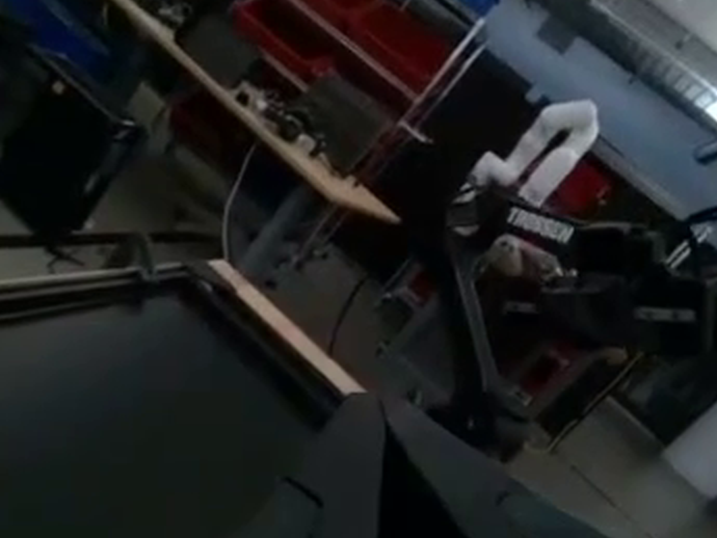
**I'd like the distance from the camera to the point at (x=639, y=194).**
14.4 ft

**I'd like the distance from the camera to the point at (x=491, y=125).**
12.9 ft

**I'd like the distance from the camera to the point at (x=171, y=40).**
9.7 ft

